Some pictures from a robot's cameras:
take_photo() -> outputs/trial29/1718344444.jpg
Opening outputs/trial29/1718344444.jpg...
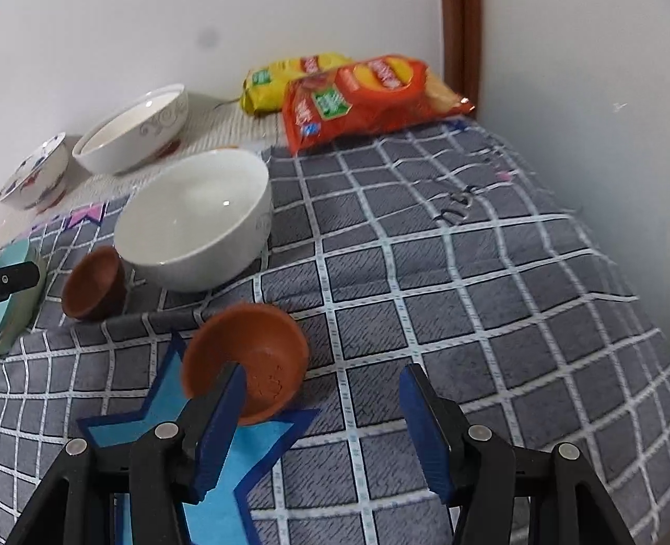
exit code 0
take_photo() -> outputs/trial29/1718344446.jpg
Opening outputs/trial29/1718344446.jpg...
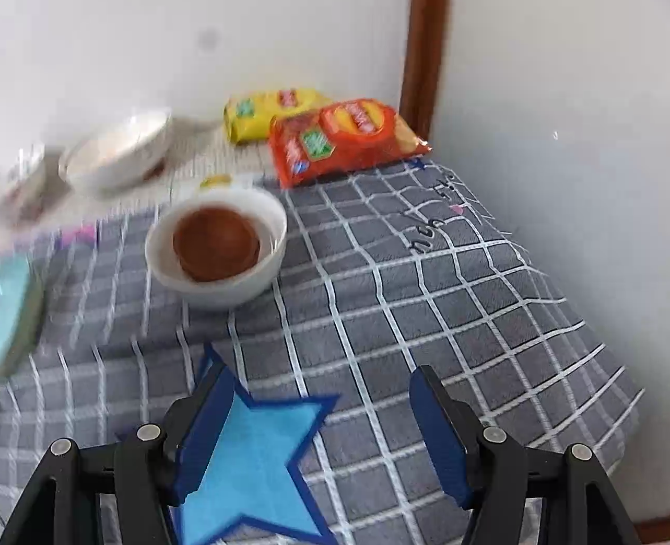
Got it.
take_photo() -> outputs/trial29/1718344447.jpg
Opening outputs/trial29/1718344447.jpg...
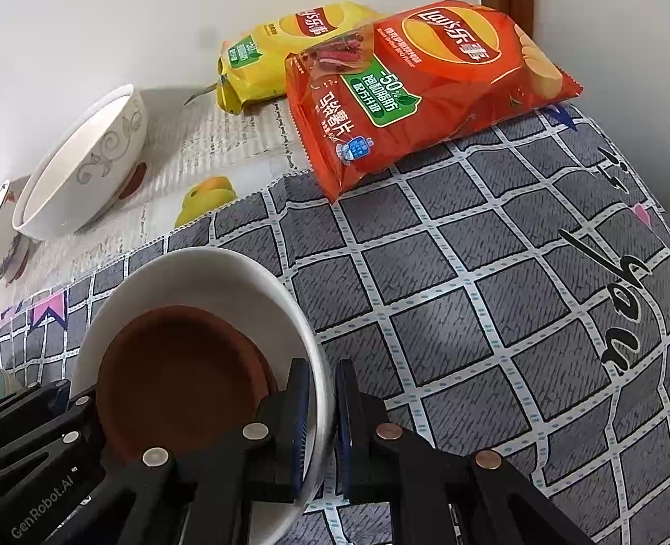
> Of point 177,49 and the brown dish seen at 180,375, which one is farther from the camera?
Point 177,49.
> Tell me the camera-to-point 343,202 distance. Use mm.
184 mm.
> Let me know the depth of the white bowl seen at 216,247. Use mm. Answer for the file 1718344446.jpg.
255 mm.
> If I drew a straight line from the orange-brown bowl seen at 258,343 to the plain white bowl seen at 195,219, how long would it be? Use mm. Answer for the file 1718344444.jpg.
133 mm.
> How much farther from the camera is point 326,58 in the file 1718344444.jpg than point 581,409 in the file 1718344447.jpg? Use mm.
304 mm.
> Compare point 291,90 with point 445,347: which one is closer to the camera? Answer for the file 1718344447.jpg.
Point 445,347.
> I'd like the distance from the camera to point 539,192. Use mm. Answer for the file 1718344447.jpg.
159 mm.
